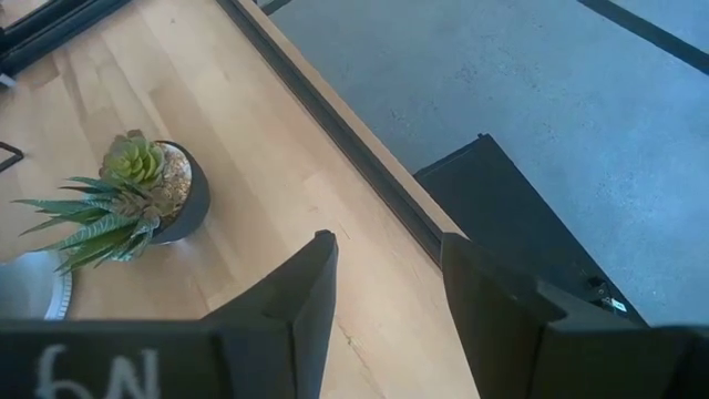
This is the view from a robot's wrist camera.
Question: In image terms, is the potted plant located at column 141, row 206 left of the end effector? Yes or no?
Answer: yes

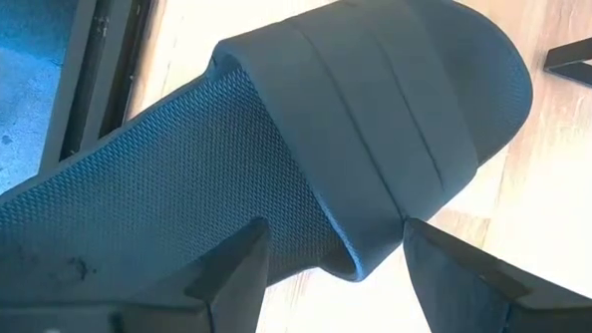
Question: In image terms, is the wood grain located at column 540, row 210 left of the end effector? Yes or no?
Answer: no

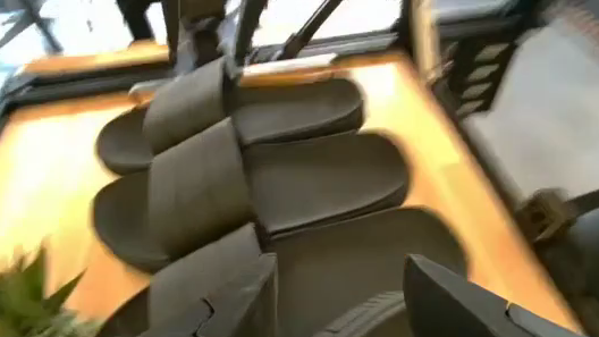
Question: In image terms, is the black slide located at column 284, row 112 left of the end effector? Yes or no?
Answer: yes

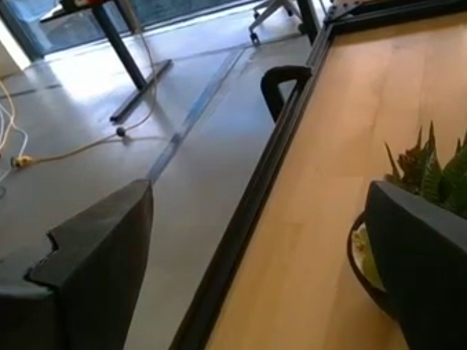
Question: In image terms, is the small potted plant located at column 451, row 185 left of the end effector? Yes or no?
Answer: no

